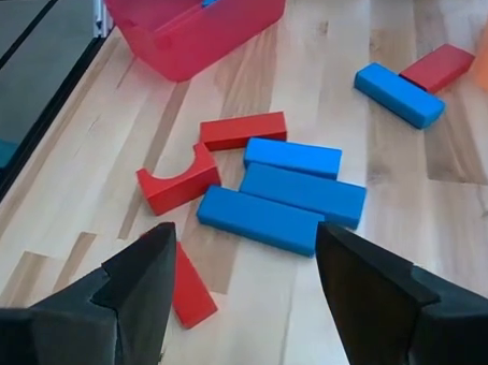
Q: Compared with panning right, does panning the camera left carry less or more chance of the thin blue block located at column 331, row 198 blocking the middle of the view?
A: less
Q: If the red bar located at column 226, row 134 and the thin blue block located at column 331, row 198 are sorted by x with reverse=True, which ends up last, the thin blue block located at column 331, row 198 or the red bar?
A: the red bar
